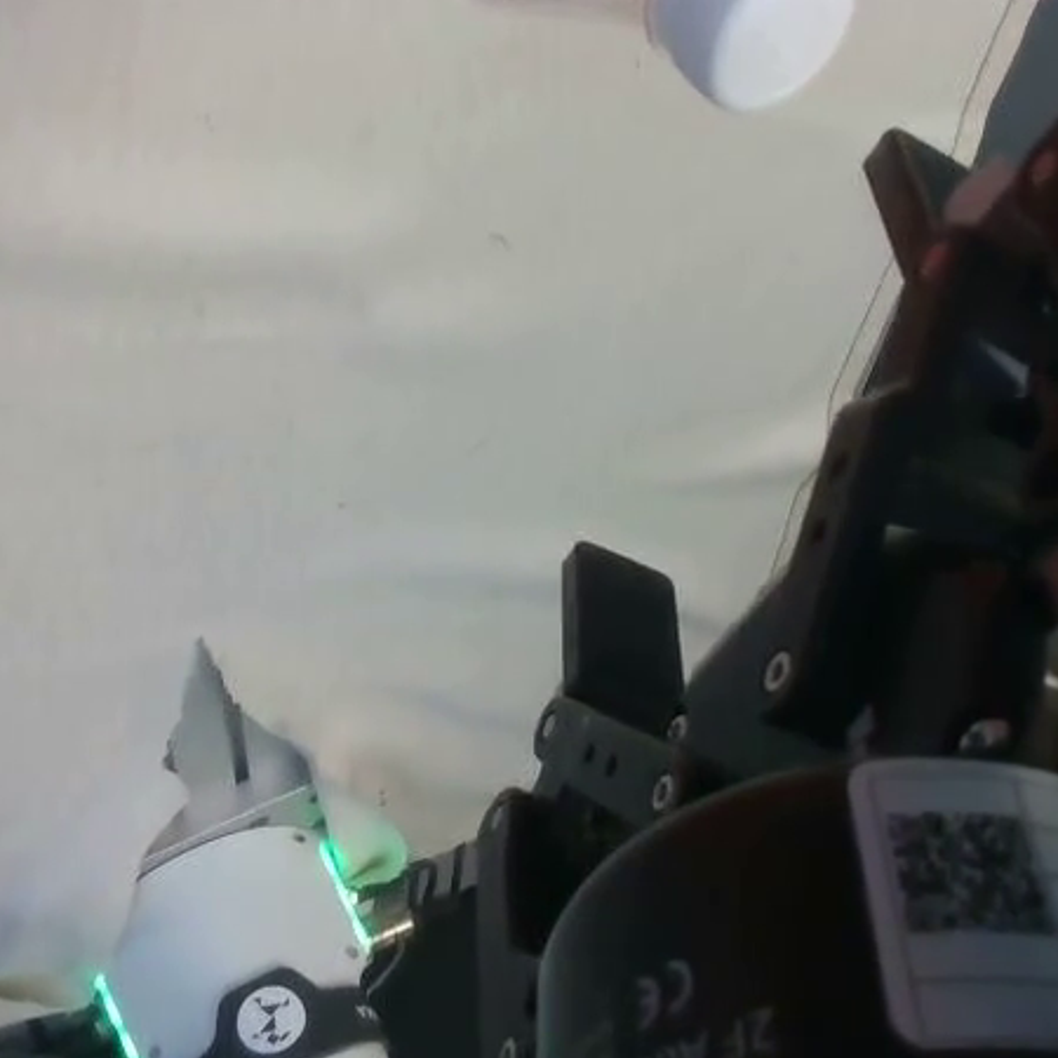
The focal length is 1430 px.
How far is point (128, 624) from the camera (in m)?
0.67
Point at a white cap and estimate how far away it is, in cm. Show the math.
Position in the image: (746, 31)
Opposite edges: (664, 48), (835, 48)
Apparent size = 835 − 664 = 171 px
Actual size ≈ 3.0 cm
Depth = focal length × actual size ÷ apparent size = 1430 × 3.0 ÷ 171 = 25.1 cm
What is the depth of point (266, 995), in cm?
80.3
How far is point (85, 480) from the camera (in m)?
0.58
